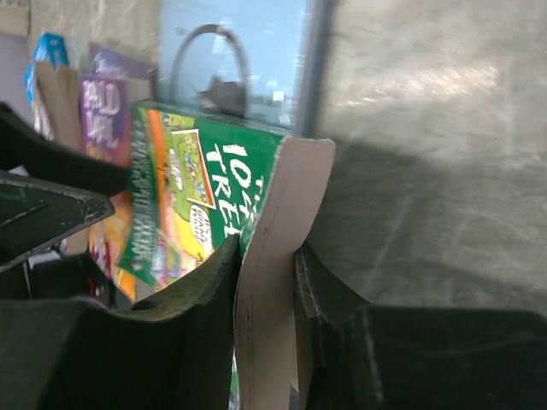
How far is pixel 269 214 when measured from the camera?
11.9 centimetres

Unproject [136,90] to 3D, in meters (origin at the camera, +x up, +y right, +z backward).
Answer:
(0.088, -0.112, -0.260)

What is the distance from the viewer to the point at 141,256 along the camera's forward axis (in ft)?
0.83

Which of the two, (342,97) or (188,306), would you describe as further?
(342,97)

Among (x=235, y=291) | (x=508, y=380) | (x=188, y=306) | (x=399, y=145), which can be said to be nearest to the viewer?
(x=508, y=380)

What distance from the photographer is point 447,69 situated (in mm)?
128

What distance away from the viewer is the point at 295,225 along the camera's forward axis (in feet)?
0.41

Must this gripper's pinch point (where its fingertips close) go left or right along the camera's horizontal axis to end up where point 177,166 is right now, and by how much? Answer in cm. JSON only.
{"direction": "left", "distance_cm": 5.4}

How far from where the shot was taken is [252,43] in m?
0.18

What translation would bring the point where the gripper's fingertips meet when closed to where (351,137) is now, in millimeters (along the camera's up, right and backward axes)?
(50, 40, -13)

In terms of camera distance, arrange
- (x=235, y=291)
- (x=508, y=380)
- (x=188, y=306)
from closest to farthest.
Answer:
(x=508, y=380), (x=188, y=306), (x=235, y=291)

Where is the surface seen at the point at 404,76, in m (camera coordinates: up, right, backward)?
(0.053, 0.052, -0.140)

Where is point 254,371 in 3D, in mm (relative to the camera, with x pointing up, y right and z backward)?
(-63, -10, -124)

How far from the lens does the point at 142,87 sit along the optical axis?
26.3cm

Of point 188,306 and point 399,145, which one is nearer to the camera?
point 188,306

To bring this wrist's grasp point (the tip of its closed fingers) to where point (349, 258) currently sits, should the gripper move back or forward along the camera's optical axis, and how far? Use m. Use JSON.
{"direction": "forward", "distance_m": 0.024}

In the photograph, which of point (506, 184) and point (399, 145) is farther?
point (399, 145)

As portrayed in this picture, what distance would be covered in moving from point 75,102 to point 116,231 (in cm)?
19.4

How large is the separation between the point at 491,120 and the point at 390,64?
0.156 feet

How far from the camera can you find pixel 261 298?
12.2cm

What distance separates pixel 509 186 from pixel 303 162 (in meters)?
0.07

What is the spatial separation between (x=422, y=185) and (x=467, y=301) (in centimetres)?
5.0

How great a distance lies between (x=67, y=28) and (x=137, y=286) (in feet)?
1.14

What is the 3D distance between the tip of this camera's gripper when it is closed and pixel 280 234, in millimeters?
29

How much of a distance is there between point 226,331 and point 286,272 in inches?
1.35

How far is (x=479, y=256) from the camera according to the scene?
0.13 m

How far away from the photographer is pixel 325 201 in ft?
0.59
